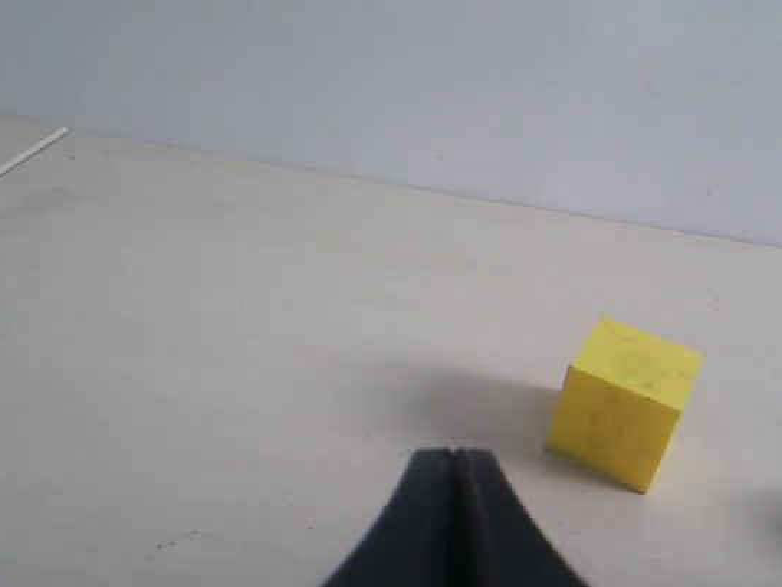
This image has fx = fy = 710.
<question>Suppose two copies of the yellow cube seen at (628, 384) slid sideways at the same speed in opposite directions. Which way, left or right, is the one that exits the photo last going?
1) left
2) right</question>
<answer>1</answer>
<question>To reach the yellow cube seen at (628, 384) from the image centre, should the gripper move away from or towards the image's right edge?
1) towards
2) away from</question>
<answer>1</answer>
